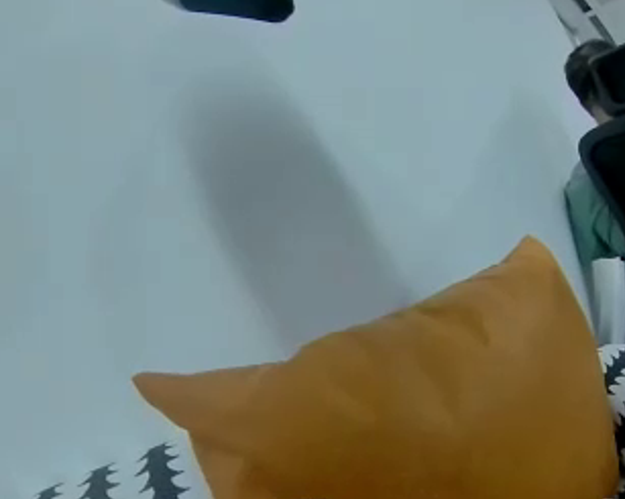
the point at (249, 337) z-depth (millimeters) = 352
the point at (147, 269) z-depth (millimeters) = 317
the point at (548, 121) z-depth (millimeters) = 867
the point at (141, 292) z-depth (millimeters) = 309
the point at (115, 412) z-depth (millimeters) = 265
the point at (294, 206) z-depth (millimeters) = 412
